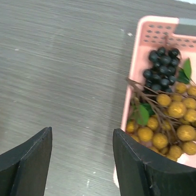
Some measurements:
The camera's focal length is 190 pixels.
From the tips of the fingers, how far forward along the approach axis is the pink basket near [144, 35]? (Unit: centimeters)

About 26.0 centimeters

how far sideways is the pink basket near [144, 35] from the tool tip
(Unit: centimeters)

12.0 centimeters to the right

